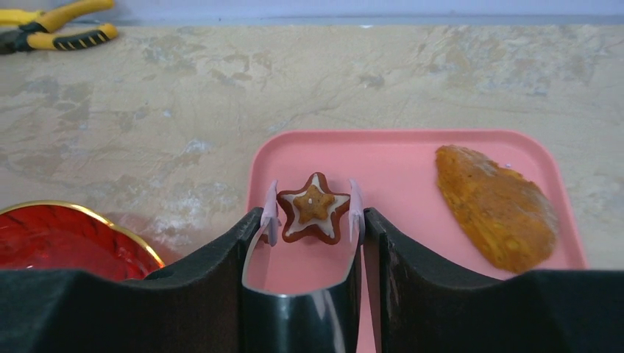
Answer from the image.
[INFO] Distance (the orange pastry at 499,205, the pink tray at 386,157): 8 cm.
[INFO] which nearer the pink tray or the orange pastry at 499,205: The orange pastry.
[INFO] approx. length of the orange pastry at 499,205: 9 cm.
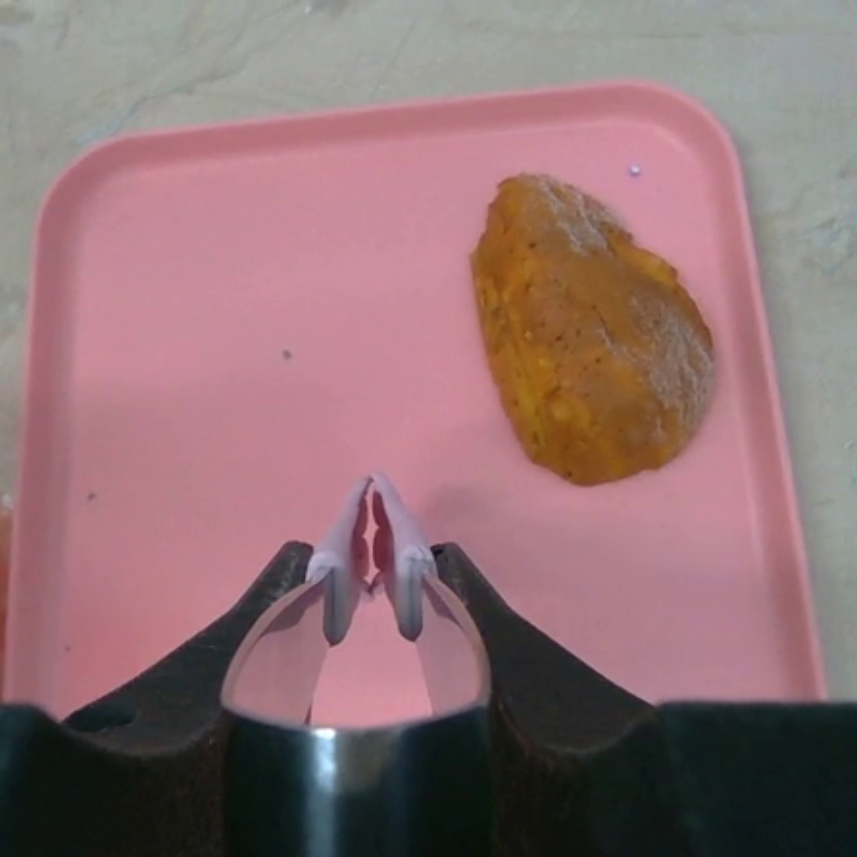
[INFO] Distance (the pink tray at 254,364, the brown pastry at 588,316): 10 cm.
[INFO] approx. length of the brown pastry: 9 cm.
